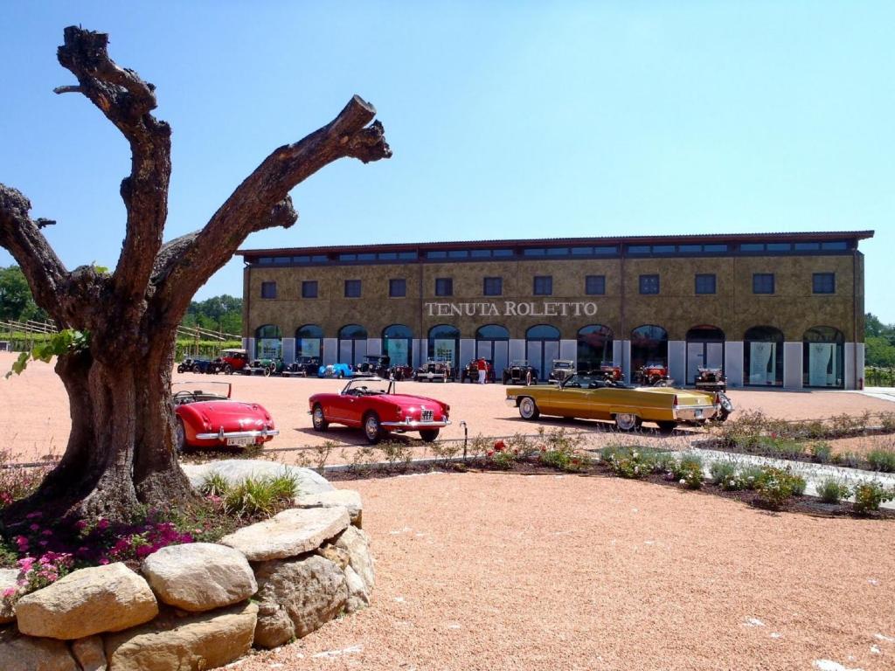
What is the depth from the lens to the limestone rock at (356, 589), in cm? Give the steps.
Edge pixels: (347, 565), (351, 612)
True size parallel to the image plane ≈ 29.8 cm
Size in the image = √((351 - 347)² + (612 - 565)²) = 47 px
Focal length ≈ 720 px
Distance = focal length × true size / size in the image = 720 × 29.8 / 47 = 456.5 cm
